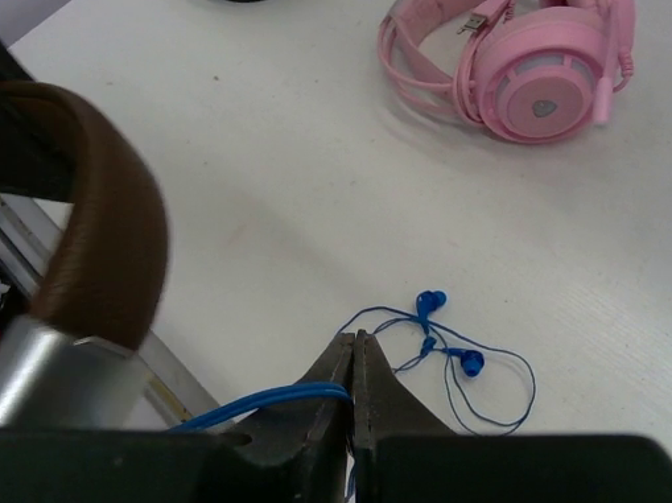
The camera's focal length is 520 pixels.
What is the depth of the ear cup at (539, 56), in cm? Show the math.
Real size ≈ 9.2 cm
Edges: (539, 11), (539, 141)
Size in pixels = 141 − 11 = 130 px
Distance from the camera = focal length × real size ÷ size in pixels = 520 × 9.2 ÷ 130 = 36.8 cm
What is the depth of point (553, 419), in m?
0.343
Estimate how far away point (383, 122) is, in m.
0.462
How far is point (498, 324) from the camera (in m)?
0.375
